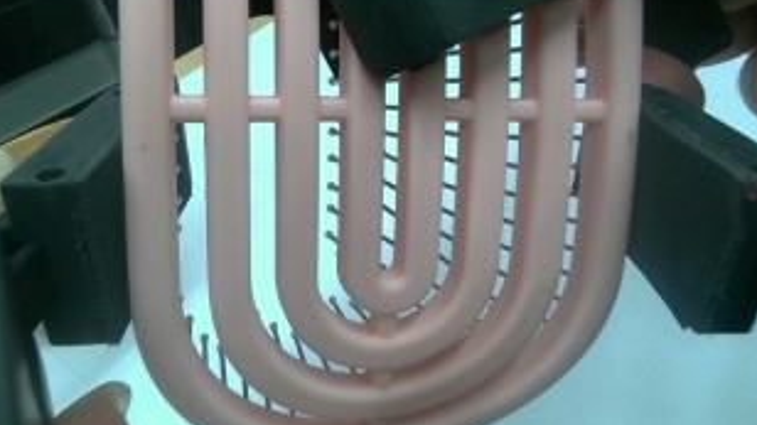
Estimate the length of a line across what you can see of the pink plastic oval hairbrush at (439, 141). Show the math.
Physical size ≈ 7.0 cm
Opposite edges: (124, 141), (635, 141)
Size in the image = 635 - 124 = 511 px
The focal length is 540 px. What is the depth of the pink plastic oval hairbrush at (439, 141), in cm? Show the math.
Depth = focal length · physical size / size in the image = 540 · 7.0 / 511 = 7.4 cm
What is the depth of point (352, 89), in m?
0.07
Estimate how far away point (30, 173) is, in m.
0.07
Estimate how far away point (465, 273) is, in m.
0.07
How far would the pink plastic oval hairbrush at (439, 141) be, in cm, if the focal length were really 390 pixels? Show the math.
Depth = focal length · physical size / size in the image = 390 · 7.0 / 511 = 5.3 cm
